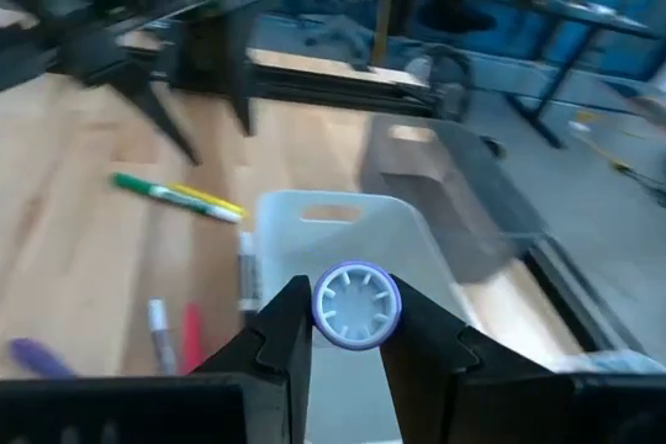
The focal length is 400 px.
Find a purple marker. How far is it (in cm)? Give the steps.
Pixel: (358, 306)
Opposite edges: (312, 306), (401, 306)
Size in pixels = 401 - 312 = 89 px
Actual size ≈ 1.9 cm
Depth = focal length · actual size / size in pixels = 400 · 1.9 / 89 = 8.5 cm
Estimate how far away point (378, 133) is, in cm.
46.9
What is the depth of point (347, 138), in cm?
56.1
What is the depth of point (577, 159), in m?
2.707
